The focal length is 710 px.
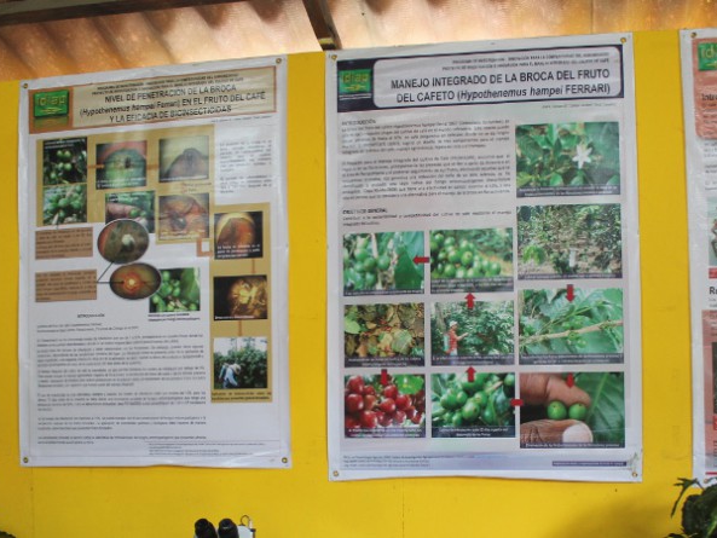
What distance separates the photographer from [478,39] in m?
2.41

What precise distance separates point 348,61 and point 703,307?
4.35 ft

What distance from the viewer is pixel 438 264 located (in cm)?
220

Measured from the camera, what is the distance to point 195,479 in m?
2.30

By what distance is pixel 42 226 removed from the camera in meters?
2.44

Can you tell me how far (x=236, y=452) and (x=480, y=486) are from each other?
77 cm

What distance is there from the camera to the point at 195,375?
231 centimetres

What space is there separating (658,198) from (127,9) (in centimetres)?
188

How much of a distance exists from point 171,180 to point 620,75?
1463 mm

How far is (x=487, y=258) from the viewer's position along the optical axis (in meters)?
2.18

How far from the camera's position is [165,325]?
7.64 ft

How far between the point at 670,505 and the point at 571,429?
36cm

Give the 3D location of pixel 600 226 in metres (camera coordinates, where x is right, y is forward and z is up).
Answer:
(0.73, 2.14, 0.13)

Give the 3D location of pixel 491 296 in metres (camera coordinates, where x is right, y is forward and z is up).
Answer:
(0.40, 2.17, -0.08)

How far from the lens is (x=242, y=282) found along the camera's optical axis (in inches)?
90.6

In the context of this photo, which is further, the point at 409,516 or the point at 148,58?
the point at 148,58

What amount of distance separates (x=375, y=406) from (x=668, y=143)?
47.1 inches

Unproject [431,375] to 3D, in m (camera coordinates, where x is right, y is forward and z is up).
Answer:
(0.22, 2.18, -0.33)

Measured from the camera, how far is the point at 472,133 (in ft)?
7.26
